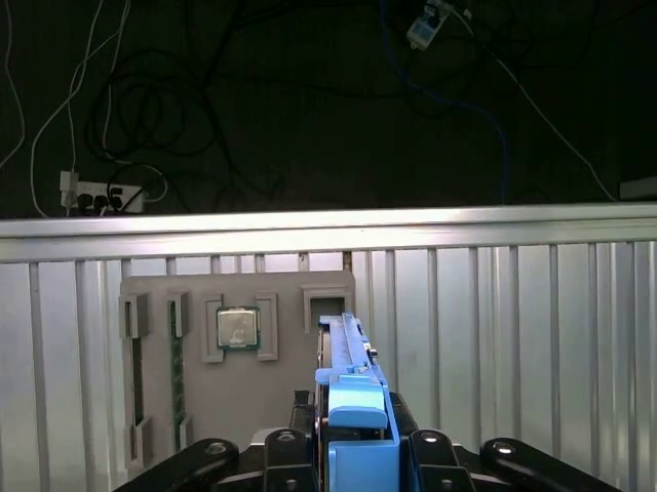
> As seen in the photo, which lies farther from the camera: the white plug strip or the disk?
The white plug strip.
> Can I get the width of the small square silver chip? A rough figure will do. Spell it out.
Thirty-three millimetres.
> distance from camera to the ribbed silver metal table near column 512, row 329? A rough figure will do. Spell it out.
Three hundred eighty-seven millimetres.
